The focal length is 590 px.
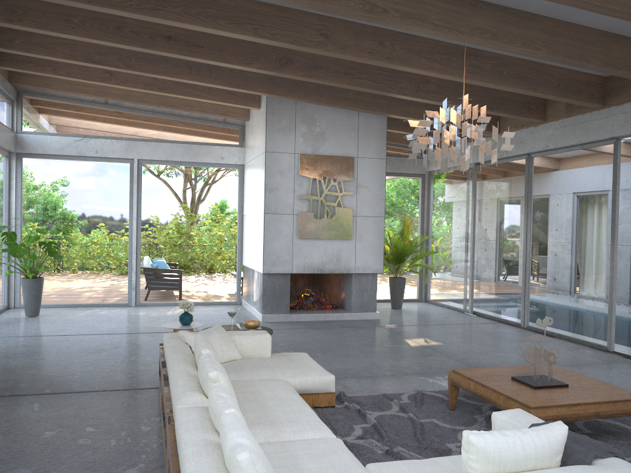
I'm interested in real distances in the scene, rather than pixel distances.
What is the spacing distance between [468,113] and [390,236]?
710 cm

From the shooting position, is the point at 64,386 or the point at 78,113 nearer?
the point at 64,386

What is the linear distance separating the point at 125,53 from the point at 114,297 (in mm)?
4590

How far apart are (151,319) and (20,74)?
4552 mm

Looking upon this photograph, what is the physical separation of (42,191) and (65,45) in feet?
11.1

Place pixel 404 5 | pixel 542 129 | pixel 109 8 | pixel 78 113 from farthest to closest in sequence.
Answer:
pixel 78 113
pixel 542 129
pixel 109 8
pixel 404 5

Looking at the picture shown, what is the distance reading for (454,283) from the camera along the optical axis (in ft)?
36.9

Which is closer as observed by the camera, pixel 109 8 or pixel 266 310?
pixel 109 8

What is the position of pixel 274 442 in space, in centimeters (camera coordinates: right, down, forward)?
(-23, 114, 327)

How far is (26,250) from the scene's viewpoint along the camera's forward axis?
974 centimetres

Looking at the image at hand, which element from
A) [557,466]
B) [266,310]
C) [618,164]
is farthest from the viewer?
[266,310]

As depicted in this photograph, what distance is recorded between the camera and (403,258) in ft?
36.0

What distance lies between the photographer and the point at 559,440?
2508 mm

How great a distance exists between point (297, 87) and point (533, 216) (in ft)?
13.5

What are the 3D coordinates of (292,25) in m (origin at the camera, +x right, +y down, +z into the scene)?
(-0.25, -2.26, 6.34)

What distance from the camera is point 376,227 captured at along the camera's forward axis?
9829 mm

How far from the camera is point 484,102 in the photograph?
8317 mm

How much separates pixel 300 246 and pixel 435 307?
3.53 meters

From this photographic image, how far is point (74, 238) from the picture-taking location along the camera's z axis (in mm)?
10568

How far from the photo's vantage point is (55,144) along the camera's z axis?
10397mm

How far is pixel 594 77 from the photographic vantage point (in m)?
7.42

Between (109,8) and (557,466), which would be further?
(109,8)

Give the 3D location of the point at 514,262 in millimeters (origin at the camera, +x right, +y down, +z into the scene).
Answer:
(3238, 428, 9543)
